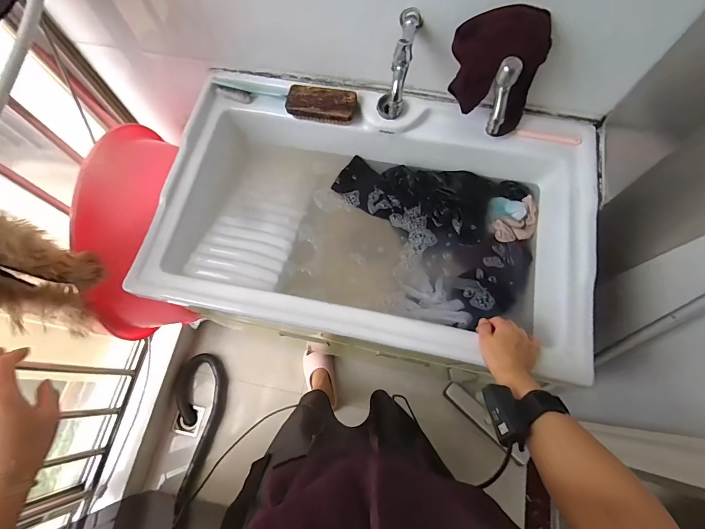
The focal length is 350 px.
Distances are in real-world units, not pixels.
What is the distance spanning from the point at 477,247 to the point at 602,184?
0.24 m

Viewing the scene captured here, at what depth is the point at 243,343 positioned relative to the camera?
57.39 inches

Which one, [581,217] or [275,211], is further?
[275,211]

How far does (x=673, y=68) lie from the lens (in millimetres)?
545

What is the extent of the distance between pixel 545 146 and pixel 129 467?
4.990 ft

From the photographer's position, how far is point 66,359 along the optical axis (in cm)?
133.8

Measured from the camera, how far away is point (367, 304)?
27.26 inches

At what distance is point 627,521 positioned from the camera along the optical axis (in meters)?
0.29

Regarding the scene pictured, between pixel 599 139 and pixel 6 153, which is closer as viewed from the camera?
pixel 599 139

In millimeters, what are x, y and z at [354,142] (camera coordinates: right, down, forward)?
(4, -280, 812)

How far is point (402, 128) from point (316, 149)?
22.6 centimetres

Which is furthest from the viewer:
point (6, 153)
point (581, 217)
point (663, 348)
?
point (6, 153)

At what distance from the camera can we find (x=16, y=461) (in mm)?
326

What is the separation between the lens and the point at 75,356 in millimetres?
1372

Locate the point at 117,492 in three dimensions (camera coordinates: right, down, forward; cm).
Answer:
(-76.2, 73.8, 115.0)

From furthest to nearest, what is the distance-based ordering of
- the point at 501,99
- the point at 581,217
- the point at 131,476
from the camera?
the point at 131,476 > the point at 581,217 > the point at 501,99

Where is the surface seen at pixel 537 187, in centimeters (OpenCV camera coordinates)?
(39.6, -16.4, 75.9)

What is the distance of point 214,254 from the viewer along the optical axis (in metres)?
0.74

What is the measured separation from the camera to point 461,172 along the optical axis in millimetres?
794

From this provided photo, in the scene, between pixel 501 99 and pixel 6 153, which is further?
pixel 6 153

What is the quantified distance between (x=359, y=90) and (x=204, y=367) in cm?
115.2

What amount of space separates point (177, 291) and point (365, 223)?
1.311 ft

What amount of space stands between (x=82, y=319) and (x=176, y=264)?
9.49 inches
